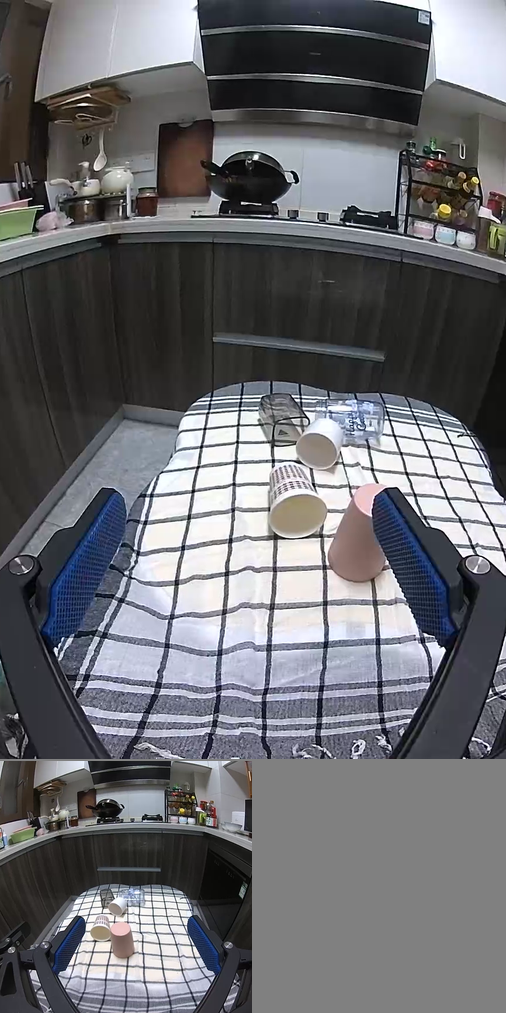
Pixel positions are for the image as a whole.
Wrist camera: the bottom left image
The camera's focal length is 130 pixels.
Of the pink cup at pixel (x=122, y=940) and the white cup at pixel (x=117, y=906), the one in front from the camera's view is the pink cup.
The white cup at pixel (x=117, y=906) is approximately 0.088 m in width.
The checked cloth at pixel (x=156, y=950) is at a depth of 0.402 m.
